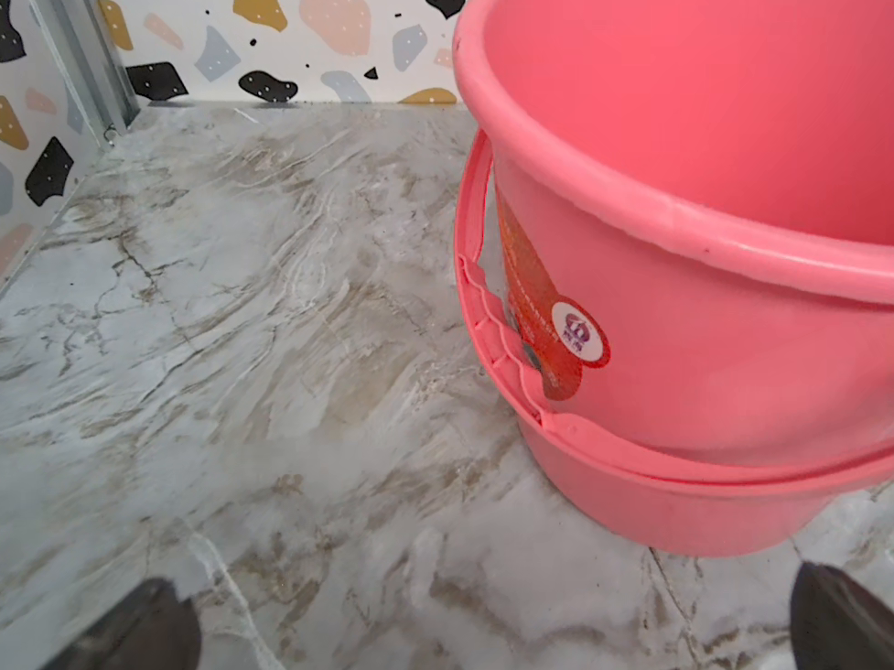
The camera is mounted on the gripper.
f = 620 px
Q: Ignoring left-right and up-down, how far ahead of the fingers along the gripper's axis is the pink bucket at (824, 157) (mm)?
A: 211 mm
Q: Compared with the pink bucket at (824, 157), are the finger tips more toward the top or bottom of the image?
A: bottom
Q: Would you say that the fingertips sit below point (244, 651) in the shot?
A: no
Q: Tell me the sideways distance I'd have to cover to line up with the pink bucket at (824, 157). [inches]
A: 6.1 in to the right
